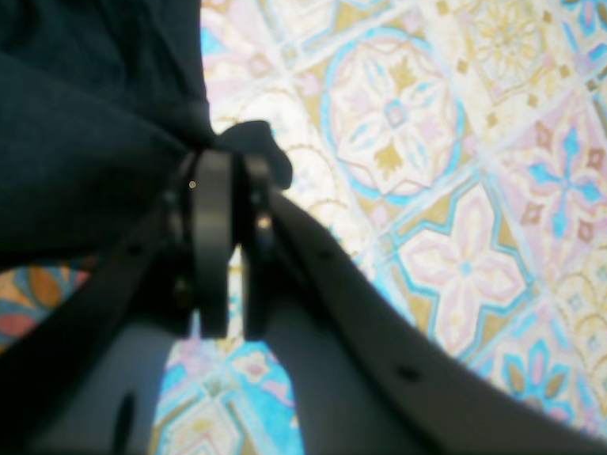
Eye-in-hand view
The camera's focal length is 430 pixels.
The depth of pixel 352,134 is 8.3 inches.
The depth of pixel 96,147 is 5.6 inches.
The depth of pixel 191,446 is 6.8 inches.
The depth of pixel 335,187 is 8.1 inches.
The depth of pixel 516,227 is 10.2 inches.
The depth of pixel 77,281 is 5.5 inches.
